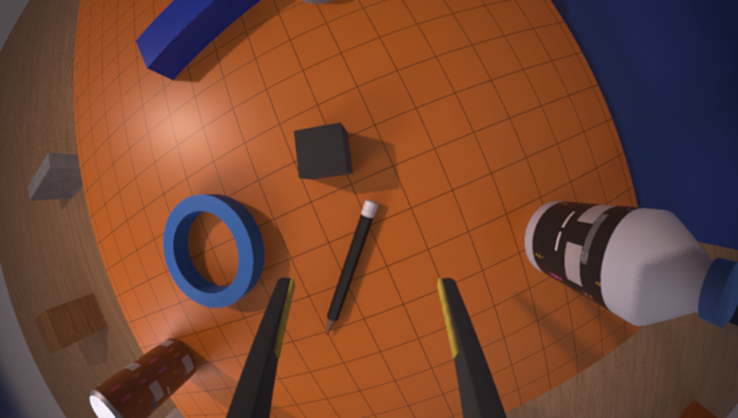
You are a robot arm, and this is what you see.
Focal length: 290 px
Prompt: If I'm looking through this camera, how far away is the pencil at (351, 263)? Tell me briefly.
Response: 0.236 meters or so.

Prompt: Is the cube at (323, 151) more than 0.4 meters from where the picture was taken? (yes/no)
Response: No.

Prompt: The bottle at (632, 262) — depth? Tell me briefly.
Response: About 0.103 meters.

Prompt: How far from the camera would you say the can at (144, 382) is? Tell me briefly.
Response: Somewhere near 0.184 meters.

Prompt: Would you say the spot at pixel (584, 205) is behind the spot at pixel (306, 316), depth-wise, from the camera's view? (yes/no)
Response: No.

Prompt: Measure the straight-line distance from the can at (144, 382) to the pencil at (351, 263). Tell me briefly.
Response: Looks like 0.236 meters.

